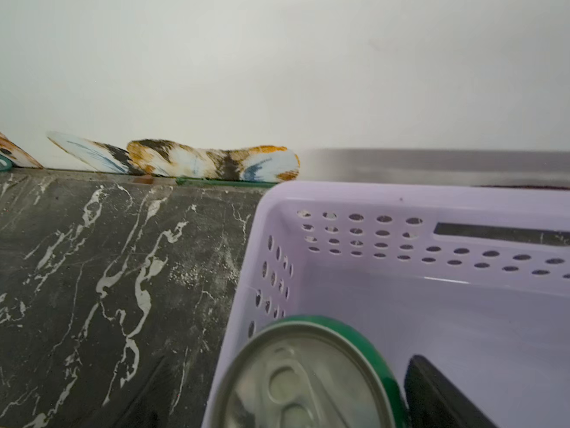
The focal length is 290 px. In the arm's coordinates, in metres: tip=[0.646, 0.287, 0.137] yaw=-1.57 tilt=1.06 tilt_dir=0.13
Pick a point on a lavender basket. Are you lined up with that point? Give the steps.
Lavender basket: at (549, 292)
Spot straight below the gripper: (290, 369)
Offset right in the picture ≈ 0.144 m
Offset up in the picture ≈ 0.048 m
Picture right, in the arm's axes = (cos(yaw), sin(yaw)) = (cos(-1.57), sin(-1.57)) = (0.001, -1.000)
Picture up, in the arm's axes = (-sin(yaw), cos(yaw)) = (1.000, 0.001)
Move = offset right · picture right + offset up · picture up = 0.144 · (0.001, -1.000) + 0.048 · (1.000, 0.001) = (0.048, -0.144) m
New position = tip + move = (0.646, 0.287) + (0.048, -0.144) = (0.694, 0.143) m
Length of the move = √(0.048² + (-0.144)²) = 0.152 m
Lined up (within 0.02 m)? 0.152 ≥ 0.02, so no
